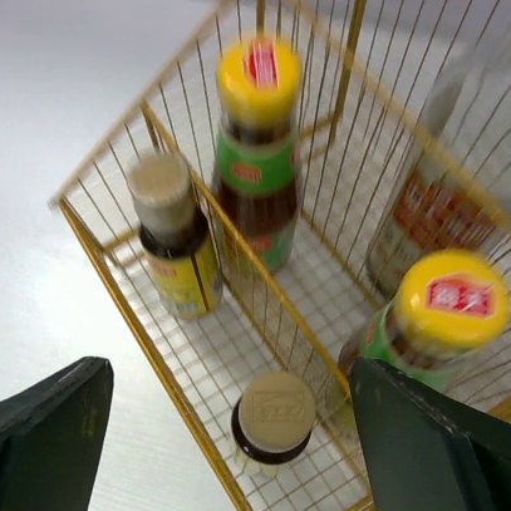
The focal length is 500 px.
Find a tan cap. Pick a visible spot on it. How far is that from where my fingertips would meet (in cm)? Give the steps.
Where the fingertips would meet: at (229, 368), depth ≈ 14.9 cm
Tan cap: at (273, 417), depth ≈ 17.7 cm
Ahead = object depth − fingertip depth = 17.7 − 14.9 = 2.8 cm
Right of the fingertips ≈ 1.6 cm
Down from the fingertips ≈ 2.2 cm
Straight-line distance = √(ahead² + right² + down²) = √(2.8² + 1.6² + 2.2²) = 3.9 cm
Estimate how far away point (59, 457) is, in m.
0.11
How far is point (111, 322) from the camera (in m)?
0.39
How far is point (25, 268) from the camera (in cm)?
41.5
